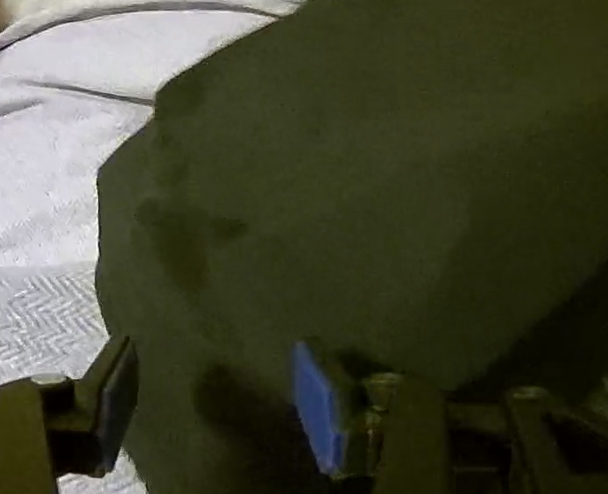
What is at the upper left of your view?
It's a whitish piece of fabric with some creases in it.
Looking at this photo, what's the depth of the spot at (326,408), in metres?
The camera is 0.110 m from the spot at (326,408).
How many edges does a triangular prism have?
A triangular prism has nine edges.
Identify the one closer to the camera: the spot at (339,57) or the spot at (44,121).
The closer one is the spot at (339,57).
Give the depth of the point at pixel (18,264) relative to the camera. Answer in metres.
About 0.458 m.
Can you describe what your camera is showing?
A large dark green item, which looks like cloth, lies next to rumpled whitish fabric, with my gripper's jaws visible along the bottom.
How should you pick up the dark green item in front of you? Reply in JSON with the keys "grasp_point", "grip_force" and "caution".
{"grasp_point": "a loose edge or a raised fold", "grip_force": "gentle but firm enough that it doesn't slip", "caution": "lift slowly and avoid pinching the white fabric next to it"}
